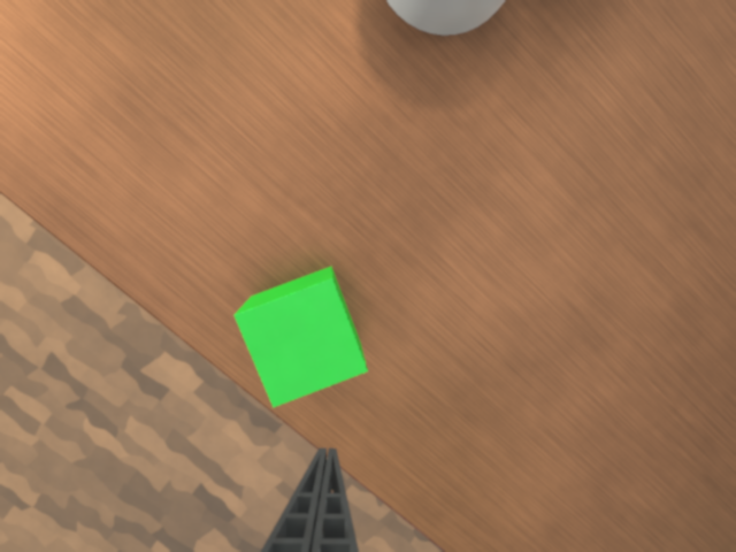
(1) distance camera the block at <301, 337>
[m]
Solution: 0.226
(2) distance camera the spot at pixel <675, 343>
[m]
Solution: 0.301
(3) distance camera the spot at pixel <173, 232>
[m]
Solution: 0.264
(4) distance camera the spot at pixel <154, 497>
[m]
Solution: 1.035
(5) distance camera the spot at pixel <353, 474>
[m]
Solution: 0.294
